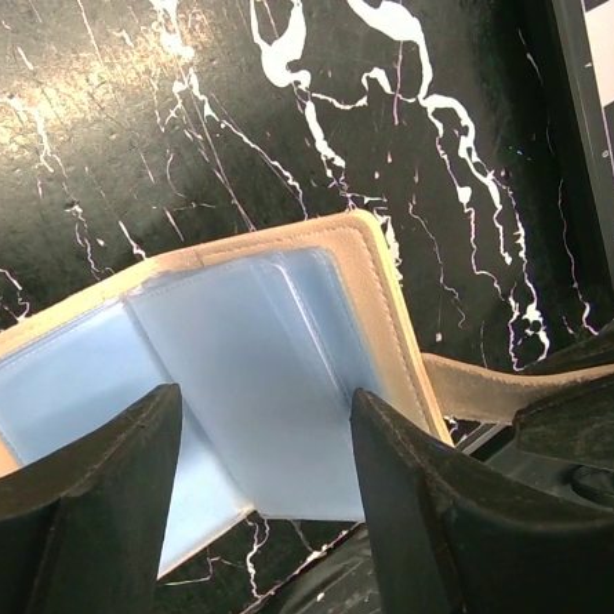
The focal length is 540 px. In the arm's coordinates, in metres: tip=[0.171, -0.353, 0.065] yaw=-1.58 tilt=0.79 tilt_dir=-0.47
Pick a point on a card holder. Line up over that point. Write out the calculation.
Card holder: pixel (258, 338)
Going straight down, the gripper lands at: (243, 386)
Gap right in the image ≈ 0.001 m
Gap up in the image ≈ 0.016 m
Image right, in the arm's axes = (cos(yaw), sin(yaw)) = (cos(-1.58), sin(-1.58)) = (-0.009, -1.000)
Image up, in the arm's axes = (-sin(yaw), cos(yaw)) = (1.000, -0.009)
Move = gap right × image right + gap up × image up = 0.001 × (-0.009, -1.000) + 0.016 × (1.000, -0.009) = (0.016, -0.001) m
Target = tip + move = (0.171, -0.353) + (0.016, -0.001) = (0.187, -0.354) m
Distance to move = √(0.016² + (-0.001)²) = 0.016 m
Lined up to begin with (within 0.02 m)? 0.016 < 0.02, so yes
